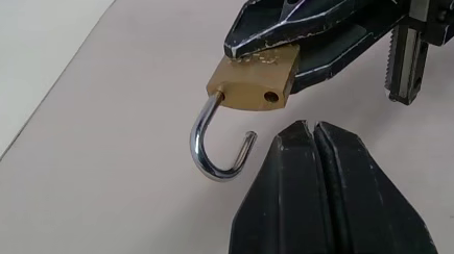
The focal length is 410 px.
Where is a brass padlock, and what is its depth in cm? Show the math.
Location: (255, 82)
Opposite edges: (207, 90), (294, 74)
Apparent span = √((294 - 207)² + (90 - 74)²) = 88 px
True span ≈ 2.7 cm
Distance = focal length · true span / apparent span = 410 · 2.7 / 88 = 12.6 cm
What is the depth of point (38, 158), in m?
0.26
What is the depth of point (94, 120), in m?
0.28
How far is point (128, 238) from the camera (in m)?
0.22
